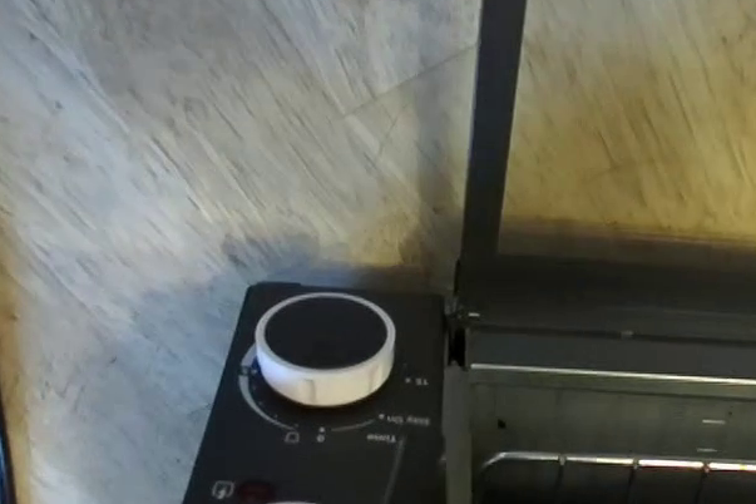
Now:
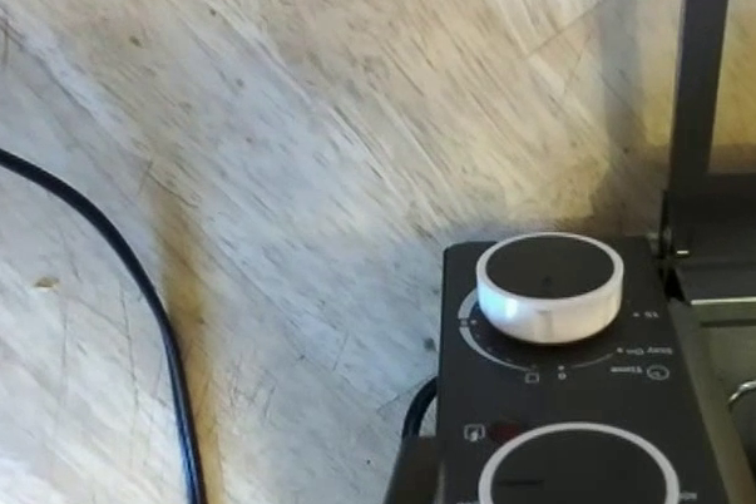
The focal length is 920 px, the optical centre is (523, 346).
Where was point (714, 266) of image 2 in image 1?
[502, 329]
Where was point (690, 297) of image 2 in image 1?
[470, 360]
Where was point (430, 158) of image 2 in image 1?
[246, 196]
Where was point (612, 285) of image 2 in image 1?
[381, 357]
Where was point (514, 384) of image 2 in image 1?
[274, 442]
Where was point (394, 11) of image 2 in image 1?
[215, 59]
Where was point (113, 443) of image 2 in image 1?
out of view
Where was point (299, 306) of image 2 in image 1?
[112, 315]
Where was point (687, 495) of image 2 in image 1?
out of view
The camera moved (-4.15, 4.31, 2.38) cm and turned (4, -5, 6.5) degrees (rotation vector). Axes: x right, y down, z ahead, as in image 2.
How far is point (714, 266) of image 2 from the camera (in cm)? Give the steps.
In image 1: (502, 329)
Lens distortion: small
Without the rotation = (502, 329) rotated by (-4, 5, -6.5) degrees = (584, 391)
Shift in x = 584 - 714 = -130 px
Pixels from centre = 584 - 523 = 61 px
Depth = (focal length · move right - pixels from centre · move ahead) / shift = (920 · (-4.15) - 61 · 2.38) / (-130) = (-3818 - 145.18) / (-130) = -3963.18 / (-130) = 30.5 cm
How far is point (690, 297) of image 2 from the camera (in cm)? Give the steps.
In image 1: (470, 360)
Lens distortion: small
Without the rotation = (470, 360) rotated by (-4, 5, -6.5) degrees = (556, 426)
Shift in x = 556 - 690 = -134 px
Pixels from centre = 556 - 523 = 33 px
Depth = (focal length · move right - pixels from centre · move ahead) / shift = (920 · (-4.15) - 33 · 2.38) / (-134) = (-3818 - 78.54) / (-134) = -3896.54 / (-134) = 29.1 cm
